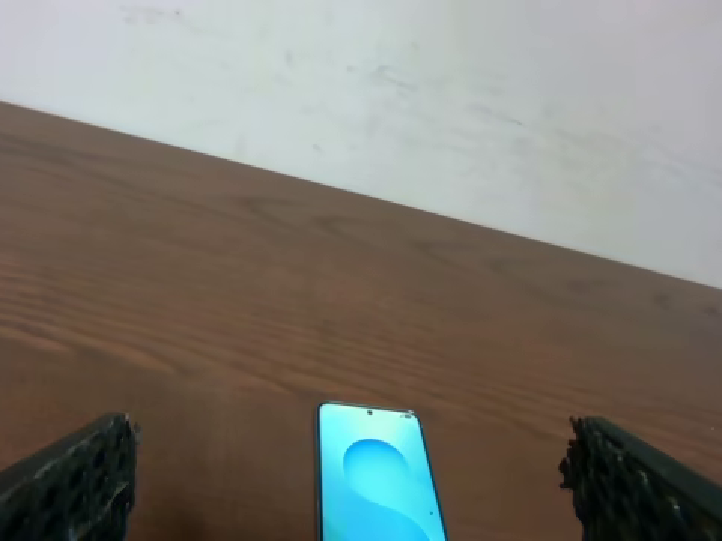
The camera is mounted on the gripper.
Pixel (260,250) sits 44.4 centimetres from the camera.
In this image, the depth of pixel (136,516) is roughly 22.4 centimetres.
The nearer to the camera, of pixel (659,286) and pixel (279,220), is pixel (279,220).
The camera sees pixel (175,36) at a depth of 51.3 centimetres.
The depth of pixel (479,319) is 46.0 centimetres.
The 3D distance between pixel (260,250) and pixel (175,36) comes to 26.3 centimetres.
Taking depth into account, pixel (479,319) and pixel (279,220) are 22.1 centimetres apart.
